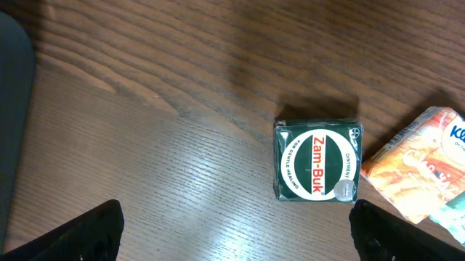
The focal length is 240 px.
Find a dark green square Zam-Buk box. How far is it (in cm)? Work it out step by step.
Position in the image: (317, 143)
Endpoints: (275, 159), (360, 160)
Size in pixels = √((360 - 275)² + (160 - 159)²) = 85 px
Real size ≈ 6.2 cm
Distance from the camera = focal length · real size / size in pixels = 240 · 6.2 / 85 = 17.5 cm
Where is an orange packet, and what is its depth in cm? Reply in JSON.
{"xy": [414, 171], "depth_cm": 16.7}
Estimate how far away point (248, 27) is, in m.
0.187
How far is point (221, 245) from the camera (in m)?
0.226
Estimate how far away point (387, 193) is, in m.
0.174
